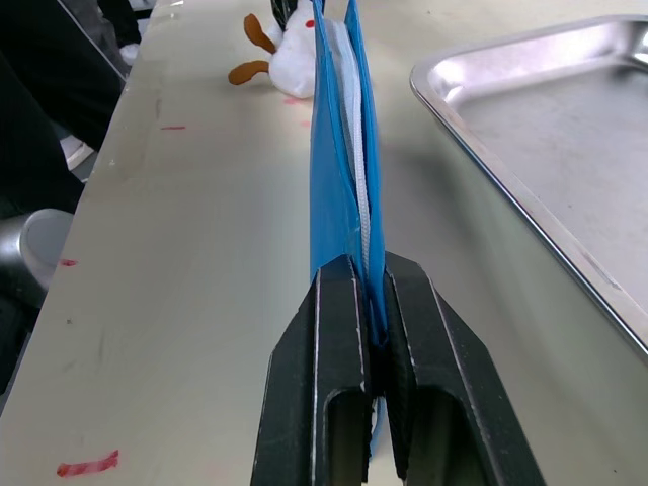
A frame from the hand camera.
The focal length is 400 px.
[request] Can you tell if the spot at pixel x=489, y=369 is more than 5 centimeters away from the camera? Yes or no?
[reply] yes
[request] Find the distance between the spot at pixel x=402, y=460 and the spot at pixel x=575, y=358.
[reply] 10.8 centimeters
[request] What depth does the camera see the spot at pixel x=222, y=380 at?
[reply] 14.6 centimeters
[request] Check whether the spot at pixel x=428, y=151 lies at a greater depth than the spot at pixel x=402, y=460. Yes or no?
[reply] yes
[request] What distance separates the spot at pixel x=513, y=221 from the camera?
[reply] 18.7 centimeters
[request] Give me the range from the camera to the spot at pixel x=575, y=358.
[reply] 14.2 centimeters
